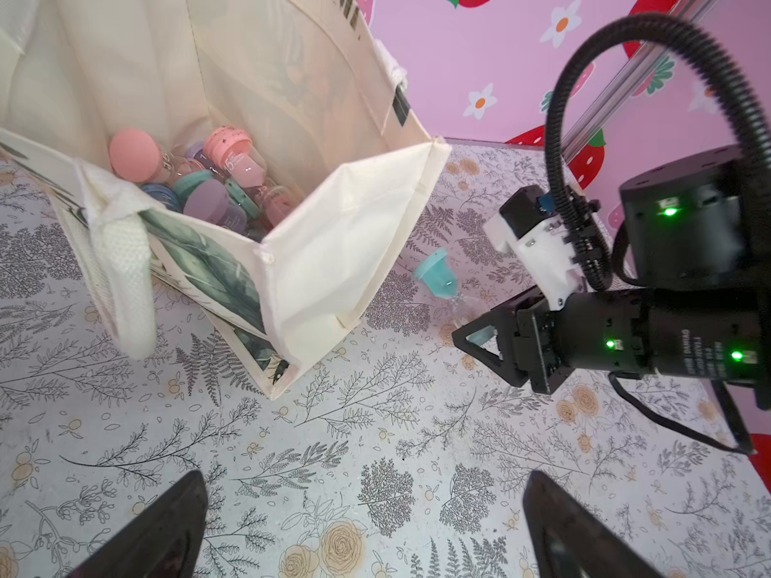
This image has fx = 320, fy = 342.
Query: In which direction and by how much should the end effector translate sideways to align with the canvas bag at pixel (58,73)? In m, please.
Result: Best guess: 0.185 m left.
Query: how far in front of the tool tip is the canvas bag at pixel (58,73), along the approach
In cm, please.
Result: 16.7 cm from the fingertips.
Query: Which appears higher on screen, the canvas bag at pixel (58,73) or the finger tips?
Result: The canvas bag at pixel (58,73) is higher in the image.
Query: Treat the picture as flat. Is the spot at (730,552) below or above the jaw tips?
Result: In the picture, the spot at (730,552) is below the jaw tips.
